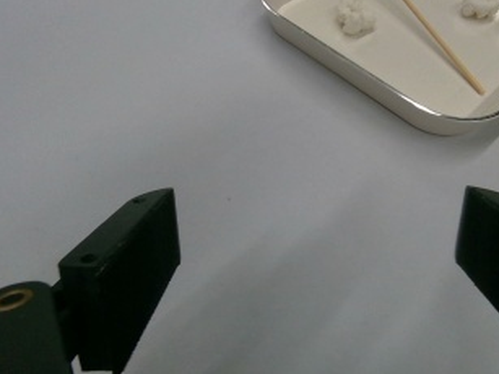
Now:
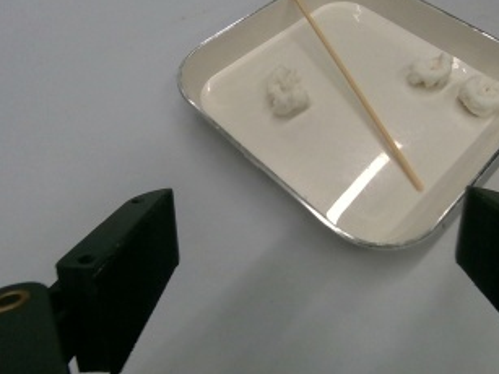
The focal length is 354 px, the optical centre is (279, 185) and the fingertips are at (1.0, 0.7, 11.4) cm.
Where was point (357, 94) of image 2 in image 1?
[417, 23]
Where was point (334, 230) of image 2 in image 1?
[409, 120]
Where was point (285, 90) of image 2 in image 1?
[355, 11]
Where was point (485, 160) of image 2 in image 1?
out of view
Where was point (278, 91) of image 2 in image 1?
[349, 13]
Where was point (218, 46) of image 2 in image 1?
out of view
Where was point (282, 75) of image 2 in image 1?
[351, 0]
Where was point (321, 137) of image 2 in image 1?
[388, 53]
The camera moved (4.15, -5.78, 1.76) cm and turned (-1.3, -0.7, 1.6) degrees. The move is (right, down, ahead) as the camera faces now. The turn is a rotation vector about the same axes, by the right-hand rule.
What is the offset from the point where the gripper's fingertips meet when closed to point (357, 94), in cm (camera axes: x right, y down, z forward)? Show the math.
Same point in image 1: (417, 23)
Lens distortion: small
Without the rotation = (417, 23) rotated by (1.3, 0.7, -1.6) degrees = (419, 8)
Shift in y = 8 - 94 = -86 px
Pixels from centre = 8 - 185 = -177 px
Depth = (focal length * move down - pixels from centre * move ahead) / shift = (354 * (-5.78) - (-177) * 1.76) / (-86) = (-2046.12 - (-311.52)) / (-86) = -1734.6 / (-86) = 20.2 cm
Right of the camera = (x - centre x) * depth / focal length = (357 - 279) * 20.2 / 354 = 4.5 cm
Down from the camera = (y - centre y) * depth / focal length = (94 - 185) * 20.2 / 354 = -5.2 cm
From the fingertips = (right, down, depth) - fingertips = (4.5, -5.2, 20.2) - (1.0, 0.7, 11.4) = (3.5, -5.9, 8.8) cm
Between the fingers? no
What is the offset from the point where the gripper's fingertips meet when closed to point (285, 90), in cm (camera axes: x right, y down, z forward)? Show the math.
Same point in image 1: (355, 11)
Lens distortion: small
Without the rotation = (355, 11) rotated by (1.3, 0.7, -1.6) degrees = (355, -2)
Shift in y = -2 - 90 = -92 px
Pixels from centre = -2 - 185 = -187 px
Depth = (focal length * move down - pixels from centre * move ahead) / shift = (354 * (-5.78) - (-187) * 1.76) / (-92) = (-2046.12 - (-329.12)) / (-92) = -1717 / (-92) = 18.7 cm
Right of the camera = (x - centre x) * depth / focal length = (285 - 279) * 18.7 / 354 = 0.3 cm
Down from the camera = (y - centre y) * depth / focal length = (90 - 185) * 18.7 / 354 = -5.0 cm
From the fingertips = (right, down, depth) - fingertips = (0.3, -5.0, 18.7) - (1.0, 0.7, 11.4) = (-0.7, -5.7, 7.3) cm
Between the fingers? no
